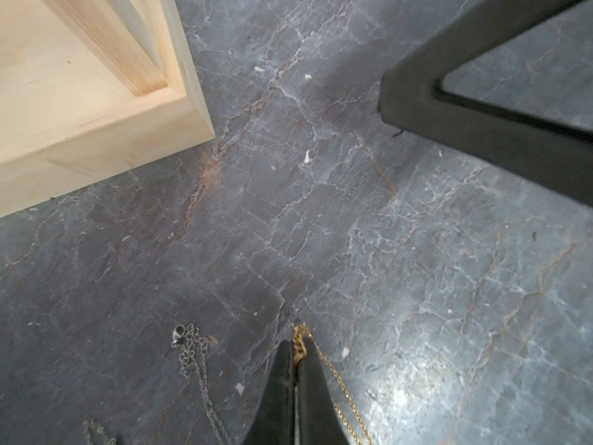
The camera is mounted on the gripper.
From the camera, how far is pixel x=516, y=410?
a: 118 millimetres
b: 197 millimetres
c: 331 millimetres
Answer: a
please estimate depth for pixel x=492, y=202
a: 481 millimetres
b: 253 millimetres
c: 917 millimetres
d: 133 millimetres
Answer: d
Camera-to-pixel x=518, y=396 range?
a: 84 millimetres
b: 60 millimetres
c: 118 millimetres
d: 166 millimetres
Answer: c
How far from the camera would you say pixel x=473, y=183 is?
a: 134 millimetres
b: 292 millimetres
c: 62 millimetres
Answer: a
From the camera's point of view, which is nearer: pixel x=476, y=130 or pixel x=290, y=326?
a: pixel x=476, y=130
b: pixel x=290, y=326
Answer: a
I'd like the distance from the camera to pixel x=490, y=322.
a: 447 millimetres
b: 65 millimetres
c: 123 millimetres
d: 235 millimetres
Answer: c
I need the actual distance from pixel x=516, y=410 to pixel x=473, y=183, not the on-screen one.
a: 25 millimetres
b: 50 millimetres
c: 206 millimetres
d: 101 millimetres
Answer: d
